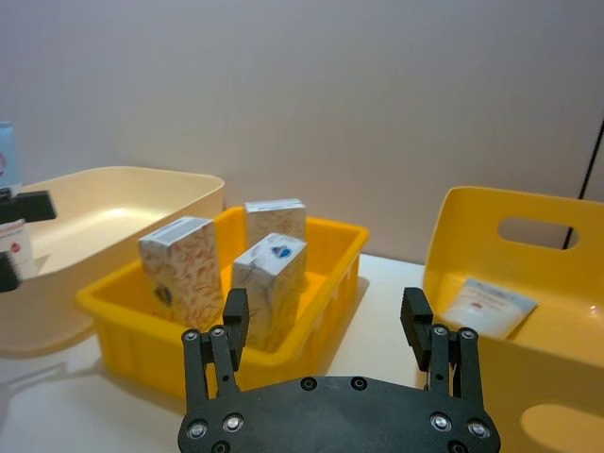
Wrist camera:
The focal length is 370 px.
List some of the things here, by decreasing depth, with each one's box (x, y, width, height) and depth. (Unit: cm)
1. cream plastic basin: [0, 167, 224, 189], 61.3 cm
2. white packet: [0, 122, 38, 156], 40.4 cm
3. small patterned box: [245, 199, 61, 48], 38.1 cm
4. white packet: [443, 278, 94, 61], 32.9 cm
5. small patterned box: [139, 217, 84, 112], 30.5 cm
6. yellow plastic basket: [77, 207, 292, 191], 26.4 cm
7. small patterned box: [232, 233, 74, 118], 25.9 cm
8. yellow bin with handle: [424, 187, 180, 266], 17.0 cm

